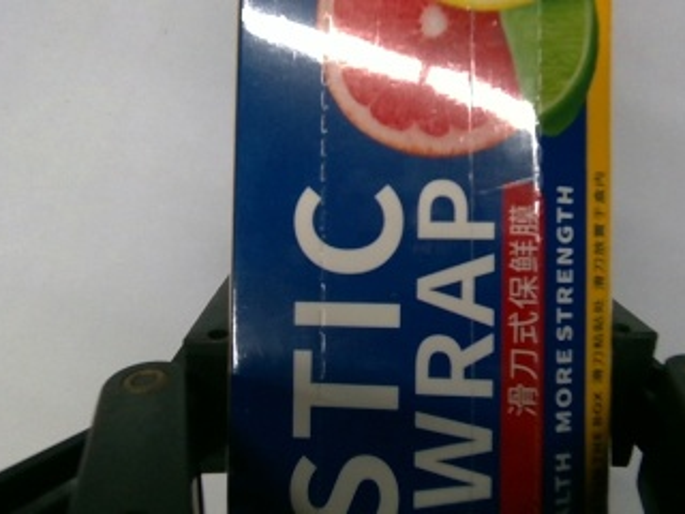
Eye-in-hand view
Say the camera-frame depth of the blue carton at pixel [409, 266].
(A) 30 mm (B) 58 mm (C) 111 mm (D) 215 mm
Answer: B
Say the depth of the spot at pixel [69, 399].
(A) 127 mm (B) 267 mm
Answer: A
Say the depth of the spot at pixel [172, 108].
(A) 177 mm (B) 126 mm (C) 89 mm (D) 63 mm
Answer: B
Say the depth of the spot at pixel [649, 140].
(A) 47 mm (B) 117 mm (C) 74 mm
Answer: B
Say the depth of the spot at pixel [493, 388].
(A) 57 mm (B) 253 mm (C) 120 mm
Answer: A
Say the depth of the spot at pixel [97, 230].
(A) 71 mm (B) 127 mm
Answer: B
